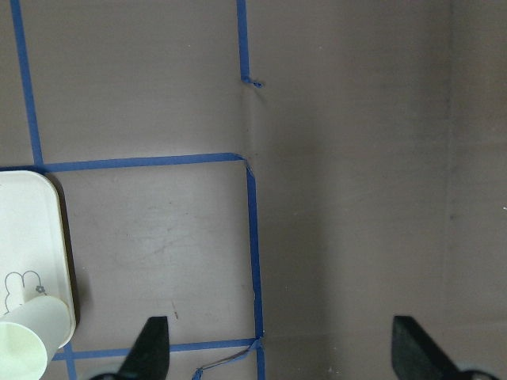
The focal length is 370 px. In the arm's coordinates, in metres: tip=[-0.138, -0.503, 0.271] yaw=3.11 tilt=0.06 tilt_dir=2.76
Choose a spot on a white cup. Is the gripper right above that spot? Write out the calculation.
White cup: pixel (34, 330)
Where the gripper would land: (254, 208)
Gap right in the picture ≈ -0.229 m
Gap up in the picture ≈ -0.104 m
Picture right, in the arm's axes = (cos(yaw), sin(yaw)) = (cos(3.11), sin(3.11)) = (-1.000, 0.032)
Picture up, in the arm's axes = (-sin(yaw), cos(yaw)) = (-0.032, -1.000)
Move = gap right × picture right + gap up × picture up = -0.229 × (-1.000, 0.032) + (-0.104) × (-0.032, -1.000) = (0.232, 0.097) m
Goal = tip + move = (-0.138, -0.503) + (0.232, 0.097) = (0.094, -0.406) m
Distance to move = √(0.232² + 0.097²) = 0.251 m
Lined up (within 0.02 m)? 0.251 ≥ 0.02, so no
